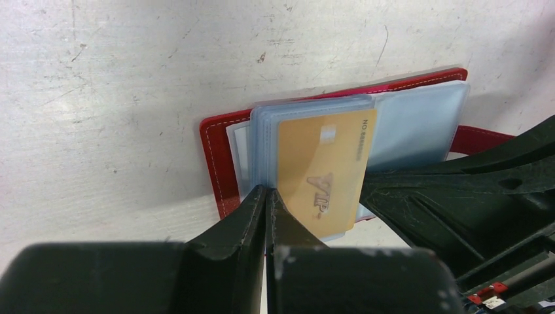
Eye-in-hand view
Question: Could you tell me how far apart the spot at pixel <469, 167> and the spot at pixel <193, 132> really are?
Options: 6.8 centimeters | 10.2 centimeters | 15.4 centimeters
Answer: 15.4 centimeters

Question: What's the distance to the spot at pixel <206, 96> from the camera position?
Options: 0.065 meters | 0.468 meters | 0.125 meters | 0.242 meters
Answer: 0.125 meters

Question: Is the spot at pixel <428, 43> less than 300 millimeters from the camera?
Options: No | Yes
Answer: Yes

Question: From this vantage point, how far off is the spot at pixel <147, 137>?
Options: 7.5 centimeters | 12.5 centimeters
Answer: 12.5 centimeters

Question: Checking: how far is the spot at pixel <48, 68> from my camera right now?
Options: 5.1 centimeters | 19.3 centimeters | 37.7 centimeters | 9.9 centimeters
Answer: 9.9 centimeters

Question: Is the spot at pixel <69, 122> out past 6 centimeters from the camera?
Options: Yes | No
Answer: Yes

